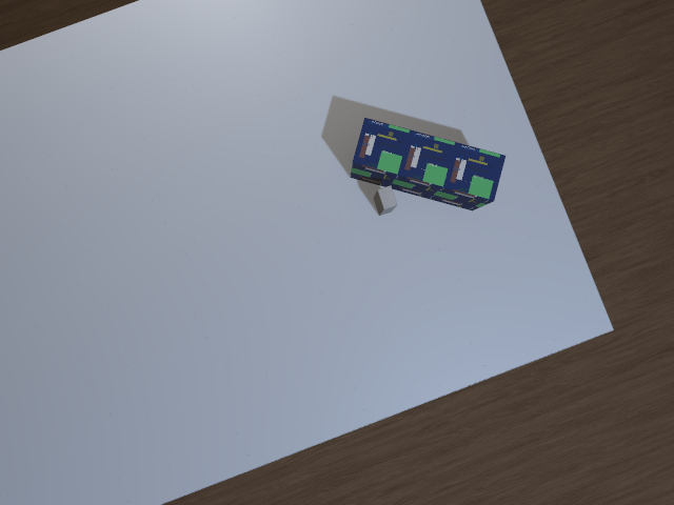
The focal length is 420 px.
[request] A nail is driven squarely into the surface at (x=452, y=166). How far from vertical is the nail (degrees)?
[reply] 0 deg
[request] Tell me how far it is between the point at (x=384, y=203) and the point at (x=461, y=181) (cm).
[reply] 9.8 cm
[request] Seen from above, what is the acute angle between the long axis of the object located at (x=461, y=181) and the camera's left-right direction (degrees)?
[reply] 15 deg
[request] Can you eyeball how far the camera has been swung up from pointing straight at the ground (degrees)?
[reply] 2 deg
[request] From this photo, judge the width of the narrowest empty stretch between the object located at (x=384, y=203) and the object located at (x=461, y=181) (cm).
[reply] 1.0 cm
